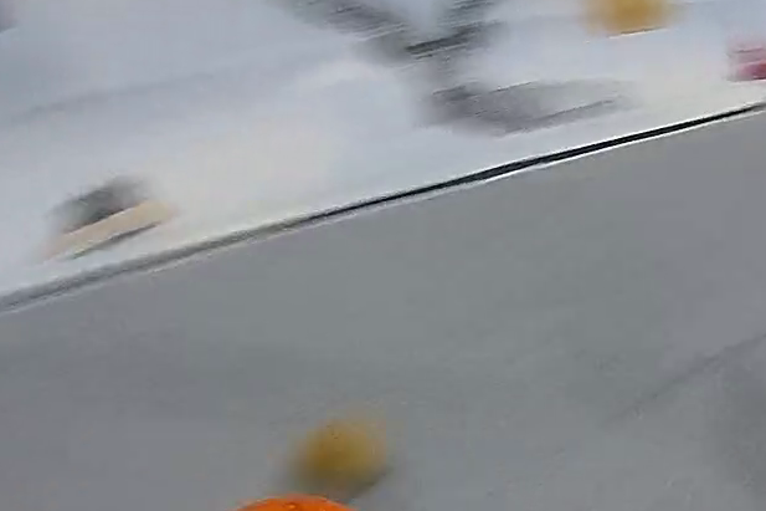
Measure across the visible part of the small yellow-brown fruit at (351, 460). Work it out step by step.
True span ≈ 3.4 cm
Opposite edges: (293, 460), (386, 460)
Apparent span = 386 - 293 = 93 px
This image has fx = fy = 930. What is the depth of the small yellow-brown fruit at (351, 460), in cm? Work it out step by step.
Distance from the camera = focal length × true span / apparent span = 930 × 3.4 / 93 = 34.0 cm
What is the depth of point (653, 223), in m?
0.443
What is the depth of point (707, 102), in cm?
55.1
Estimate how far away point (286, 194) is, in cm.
50.8
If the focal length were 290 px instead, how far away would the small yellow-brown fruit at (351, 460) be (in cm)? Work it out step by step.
Distance from the camera = focal length × true span / apparent span = 290 × 3.4 / 93 = 10.6 cm
